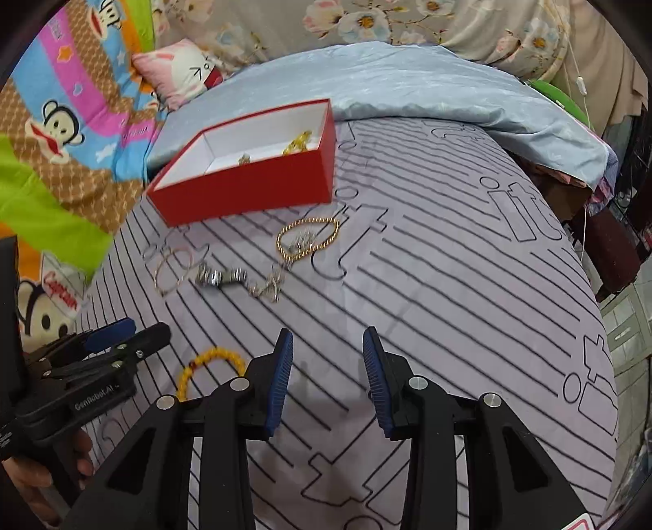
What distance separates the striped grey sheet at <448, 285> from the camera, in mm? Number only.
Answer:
186
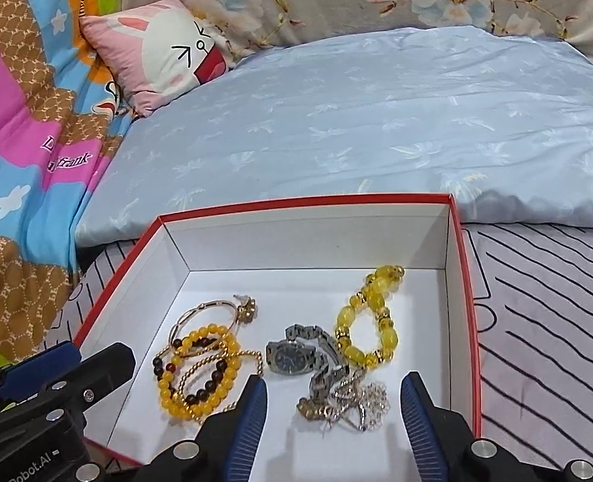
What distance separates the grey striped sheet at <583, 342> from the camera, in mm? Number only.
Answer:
158
